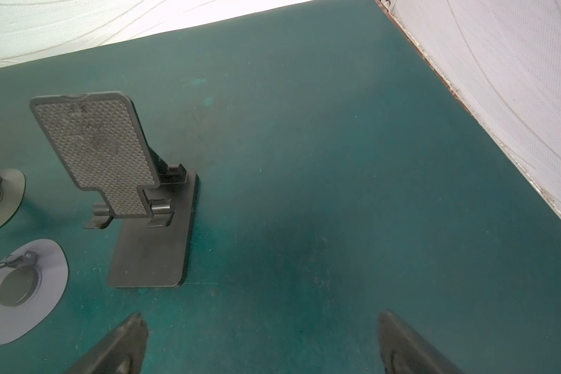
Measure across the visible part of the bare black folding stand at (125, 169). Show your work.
Physical size ~ 15.5 cm
Edge pixels: (92, 93), (177, 285)
Apparent size = sqrt((177 - 92)**2 + (285 - 93)**2) = 210 px
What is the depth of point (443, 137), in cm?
26.6
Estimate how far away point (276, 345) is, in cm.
19.1
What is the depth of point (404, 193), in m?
0.240
